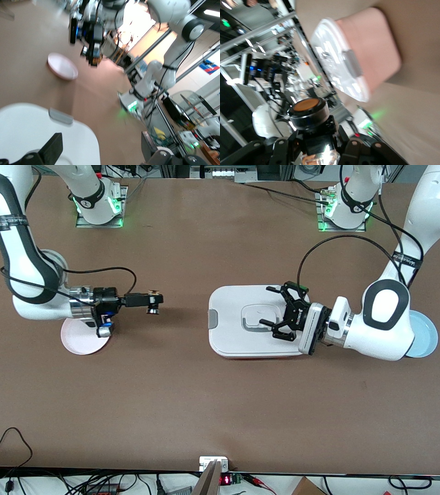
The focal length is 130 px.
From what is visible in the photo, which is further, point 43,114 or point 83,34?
point 83,34

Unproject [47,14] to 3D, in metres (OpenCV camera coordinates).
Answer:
(-0.587, -0.638, 1.214)

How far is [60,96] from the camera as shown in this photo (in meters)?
0.614

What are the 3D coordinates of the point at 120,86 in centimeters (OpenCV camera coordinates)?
(9.3, 2.0, 127.0)

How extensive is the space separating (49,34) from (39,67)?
1.450 feet

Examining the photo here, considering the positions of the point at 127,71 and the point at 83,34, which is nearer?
the point at 83,34

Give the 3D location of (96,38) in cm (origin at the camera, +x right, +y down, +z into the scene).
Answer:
(-4.5, -14.0, 41.4)

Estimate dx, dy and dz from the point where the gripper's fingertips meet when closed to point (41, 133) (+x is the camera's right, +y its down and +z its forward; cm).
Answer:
(-13.4, 4.1, 10.9)

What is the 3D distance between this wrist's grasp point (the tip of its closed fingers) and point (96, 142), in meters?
0.220

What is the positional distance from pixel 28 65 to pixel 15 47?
11.8 centimetres

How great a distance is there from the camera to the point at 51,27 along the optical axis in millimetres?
1077

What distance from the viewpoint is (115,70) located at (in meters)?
1.493

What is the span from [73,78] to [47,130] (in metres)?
0.498

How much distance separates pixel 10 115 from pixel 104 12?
0.419 m

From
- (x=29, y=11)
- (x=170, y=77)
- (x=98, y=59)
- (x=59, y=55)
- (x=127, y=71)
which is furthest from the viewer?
(x=127, y=71)

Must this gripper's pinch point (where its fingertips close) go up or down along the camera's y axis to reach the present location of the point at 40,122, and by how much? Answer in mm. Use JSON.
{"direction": "down", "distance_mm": 23}

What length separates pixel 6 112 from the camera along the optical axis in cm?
26.2

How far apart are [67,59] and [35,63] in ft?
0.851

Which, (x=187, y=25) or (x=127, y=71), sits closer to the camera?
(x=187, y=25)

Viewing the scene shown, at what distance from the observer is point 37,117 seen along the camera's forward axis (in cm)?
29.6

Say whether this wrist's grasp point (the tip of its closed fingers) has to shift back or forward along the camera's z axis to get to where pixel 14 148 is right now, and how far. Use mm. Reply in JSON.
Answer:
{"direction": "forward", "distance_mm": 64}

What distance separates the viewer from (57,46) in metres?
0.926

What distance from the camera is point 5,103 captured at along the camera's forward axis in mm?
419

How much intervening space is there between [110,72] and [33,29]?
726 millimetres

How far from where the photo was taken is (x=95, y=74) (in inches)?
41.30

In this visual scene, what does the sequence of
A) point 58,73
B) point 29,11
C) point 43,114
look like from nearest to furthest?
point 43,114, point 58,73, point 29,11

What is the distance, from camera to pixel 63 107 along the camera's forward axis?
1.895 feet
